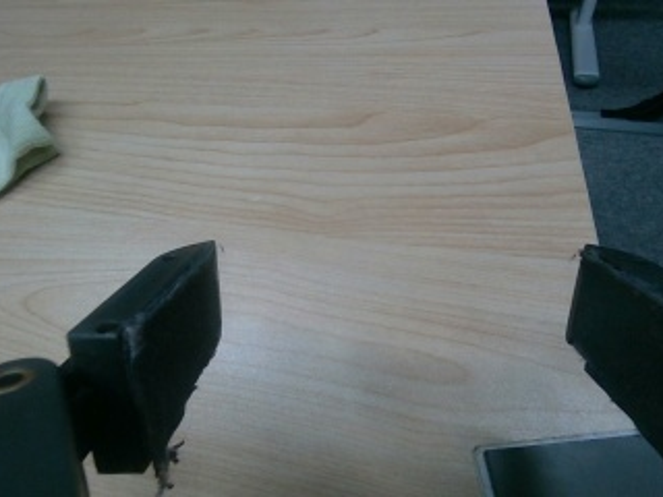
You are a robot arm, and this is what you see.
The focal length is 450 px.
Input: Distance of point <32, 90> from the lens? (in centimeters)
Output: 24.0 centimeters
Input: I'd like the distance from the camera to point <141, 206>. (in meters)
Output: 0.195 meters
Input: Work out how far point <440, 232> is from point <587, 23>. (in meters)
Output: 1.672 meters
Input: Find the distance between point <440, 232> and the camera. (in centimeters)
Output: 16.8 centimeters
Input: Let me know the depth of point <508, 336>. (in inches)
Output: 5.4 inches
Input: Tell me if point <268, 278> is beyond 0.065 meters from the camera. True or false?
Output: true
